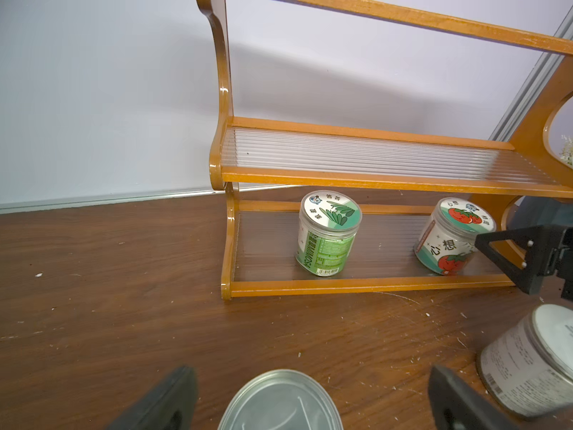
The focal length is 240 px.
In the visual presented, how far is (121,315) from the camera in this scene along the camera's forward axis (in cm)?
30.8

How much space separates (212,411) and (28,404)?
0.170 metres

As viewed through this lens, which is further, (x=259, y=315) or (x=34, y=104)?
(x=34, y=104)

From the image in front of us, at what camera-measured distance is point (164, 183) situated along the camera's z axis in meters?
0.504

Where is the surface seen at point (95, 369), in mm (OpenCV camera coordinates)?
(-198, 152, 264)

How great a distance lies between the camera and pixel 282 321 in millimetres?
309

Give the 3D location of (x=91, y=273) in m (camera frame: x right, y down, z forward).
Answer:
(-0.262, 0.076, 0.350)

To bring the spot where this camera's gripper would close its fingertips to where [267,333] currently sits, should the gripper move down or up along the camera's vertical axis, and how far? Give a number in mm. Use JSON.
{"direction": "down", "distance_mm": 82}

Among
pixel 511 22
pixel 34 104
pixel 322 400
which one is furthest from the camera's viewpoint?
pixel 511 22

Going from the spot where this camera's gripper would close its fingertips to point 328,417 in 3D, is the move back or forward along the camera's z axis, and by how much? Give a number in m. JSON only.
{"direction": "forward", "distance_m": 0.047}

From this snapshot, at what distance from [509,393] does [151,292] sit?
44.4 centimetres

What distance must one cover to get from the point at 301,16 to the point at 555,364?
51.5 cm

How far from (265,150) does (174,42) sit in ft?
0.729

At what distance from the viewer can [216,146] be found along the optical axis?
258 millimetres

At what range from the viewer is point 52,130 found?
412 mm

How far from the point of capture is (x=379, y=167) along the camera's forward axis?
0.304 m

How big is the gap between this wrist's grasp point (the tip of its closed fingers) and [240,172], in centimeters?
19.7

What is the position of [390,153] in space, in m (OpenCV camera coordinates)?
(0.149, -0.080, 0.336)

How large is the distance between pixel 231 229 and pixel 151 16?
0.947 feet

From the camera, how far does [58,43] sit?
358mm

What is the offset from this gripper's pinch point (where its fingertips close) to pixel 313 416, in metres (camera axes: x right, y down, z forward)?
(0.008, 0.058, 0.048)

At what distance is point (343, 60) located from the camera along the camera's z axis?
446 millimetres

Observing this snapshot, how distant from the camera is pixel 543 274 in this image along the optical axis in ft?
0.664

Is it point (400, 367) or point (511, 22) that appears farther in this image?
point (511, 22)

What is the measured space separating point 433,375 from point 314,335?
234 mm

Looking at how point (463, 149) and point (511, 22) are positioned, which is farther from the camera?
point (511, 22)

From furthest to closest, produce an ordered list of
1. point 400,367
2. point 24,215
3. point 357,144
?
point 24,215
point 357,144
point 400,367
